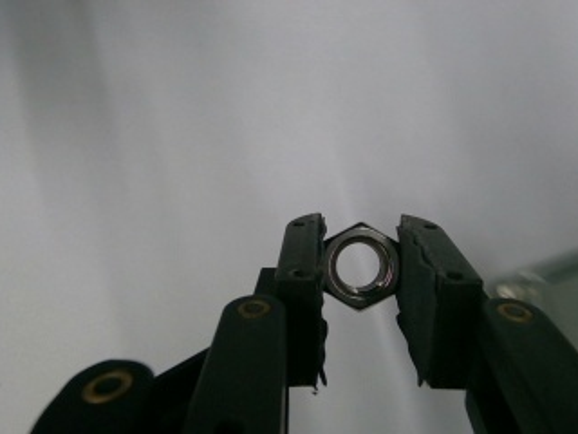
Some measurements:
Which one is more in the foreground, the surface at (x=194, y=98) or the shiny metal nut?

The shiny metal nut.

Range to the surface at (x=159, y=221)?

17.2 centimeters.

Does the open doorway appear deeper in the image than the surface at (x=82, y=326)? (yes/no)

There isn't an open doorway in this view.

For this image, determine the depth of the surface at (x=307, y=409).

14.9 centimeters.

